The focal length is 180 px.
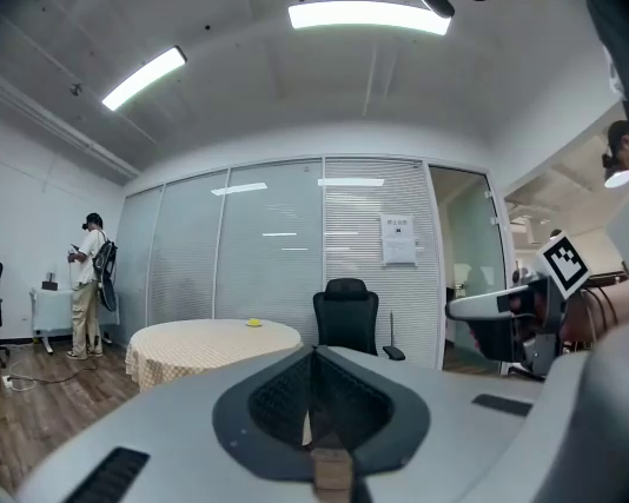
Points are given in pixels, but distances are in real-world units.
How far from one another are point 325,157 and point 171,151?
2408 millimetres

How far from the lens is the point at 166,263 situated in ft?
5.66

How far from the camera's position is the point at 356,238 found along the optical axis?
1.63 meters

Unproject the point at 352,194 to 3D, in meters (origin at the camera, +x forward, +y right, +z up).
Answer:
(1.718, 0.381, 0.564)

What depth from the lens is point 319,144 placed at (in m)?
1.86

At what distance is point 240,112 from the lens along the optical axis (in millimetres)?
2103

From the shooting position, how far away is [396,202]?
5.477ft

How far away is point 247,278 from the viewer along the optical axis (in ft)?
5.32

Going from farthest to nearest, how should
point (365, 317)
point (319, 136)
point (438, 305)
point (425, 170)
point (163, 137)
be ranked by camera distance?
point (163, 137), point (319, 136), point (425, 170), point (438, 305), point (365, 317)

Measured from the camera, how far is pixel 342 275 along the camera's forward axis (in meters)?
1.57

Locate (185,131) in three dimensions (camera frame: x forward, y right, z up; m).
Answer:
(2.163, -2.033, 1.961)

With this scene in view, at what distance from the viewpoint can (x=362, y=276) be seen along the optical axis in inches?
61.26

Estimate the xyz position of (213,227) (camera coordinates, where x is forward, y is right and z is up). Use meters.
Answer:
(1.760, -1.086, 0.264)

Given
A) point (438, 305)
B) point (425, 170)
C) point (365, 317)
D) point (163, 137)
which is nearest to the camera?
point (365, 317)

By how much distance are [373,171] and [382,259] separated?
0.94m

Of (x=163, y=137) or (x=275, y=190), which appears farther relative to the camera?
(x=163, y=137)

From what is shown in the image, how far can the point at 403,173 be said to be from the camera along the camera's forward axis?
1731 mm

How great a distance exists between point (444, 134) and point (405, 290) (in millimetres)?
2080

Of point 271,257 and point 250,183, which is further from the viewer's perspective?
point 250,183

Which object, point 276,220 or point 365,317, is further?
point 276,220

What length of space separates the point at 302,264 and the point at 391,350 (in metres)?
1.01

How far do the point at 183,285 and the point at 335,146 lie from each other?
89.85 inches

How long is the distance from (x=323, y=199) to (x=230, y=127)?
176.2cm
